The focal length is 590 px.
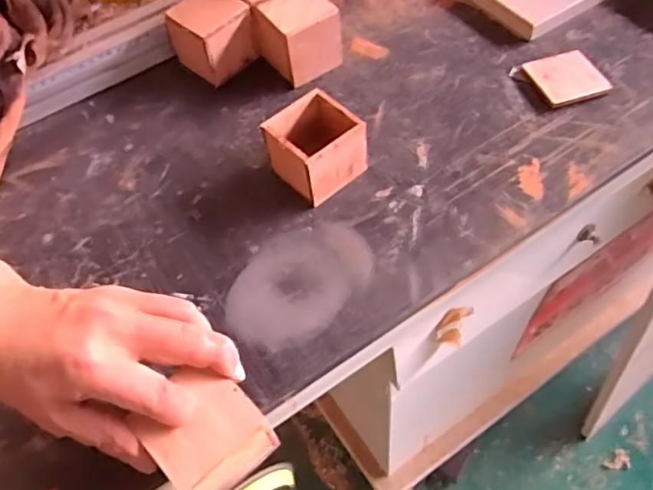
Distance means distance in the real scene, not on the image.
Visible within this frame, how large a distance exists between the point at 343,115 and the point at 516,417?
93.7 centimetres

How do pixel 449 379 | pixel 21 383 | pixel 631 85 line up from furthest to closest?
pixel 449 379
pixel 631 85
pixel 21 383

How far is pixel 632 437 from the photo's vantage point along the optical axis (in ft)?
3.833

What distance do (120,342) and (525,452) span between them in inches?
40.70

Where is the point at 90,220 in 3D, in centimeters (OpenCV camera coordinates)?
(-20.5, -2.2, 50.7)

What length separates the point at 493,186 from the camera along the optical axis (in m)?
0.494

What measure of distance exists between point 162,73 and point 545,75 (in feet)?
1.255

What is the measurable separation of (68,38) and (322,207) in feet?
1.035

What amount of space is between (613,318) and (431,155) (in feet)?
2.566

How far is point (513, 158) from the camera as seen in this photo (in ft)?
1.676

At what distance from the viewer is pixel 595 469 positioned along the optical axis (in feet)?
3.750

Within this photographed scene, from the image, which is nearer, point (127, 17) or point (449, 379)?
point (127, 17)

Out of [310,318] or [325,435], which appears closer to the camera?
[310,318]

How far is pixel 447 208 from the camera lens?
488 millimetres

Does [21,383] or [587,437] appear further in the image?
[587,437]

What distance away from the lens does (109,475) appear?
1.298 ft

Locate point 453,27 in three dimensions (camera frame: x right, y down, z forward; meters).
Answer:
(0.133, -0.229, 0.616)

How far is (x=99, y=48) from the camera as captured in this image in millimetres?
583

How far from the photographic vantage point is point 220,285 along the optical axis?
459 millimetres

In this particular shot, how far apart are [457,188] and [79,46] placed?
0.401m

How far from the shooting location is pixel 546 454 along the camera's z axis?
1.165m

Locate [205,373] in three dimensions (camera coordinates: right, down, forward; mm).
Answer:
(-74, 78, 356)

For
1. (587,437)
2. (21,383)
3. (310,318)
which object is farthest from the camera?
(587,437)
